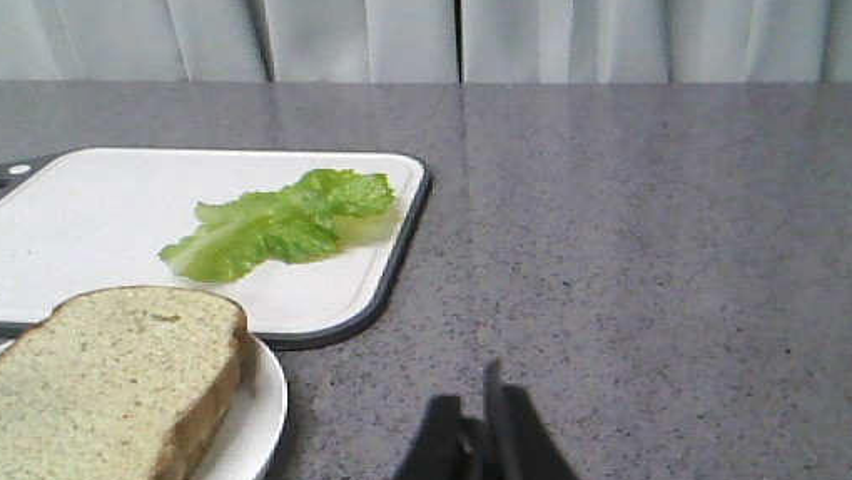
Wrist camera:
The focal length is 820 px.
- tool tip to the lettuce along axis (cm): 39.6
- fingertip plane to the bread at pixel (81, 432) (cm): 19.0
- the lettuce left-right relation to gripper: left
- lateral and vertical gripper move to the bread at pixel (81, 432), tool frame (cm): left: 16.1, down: 12.6
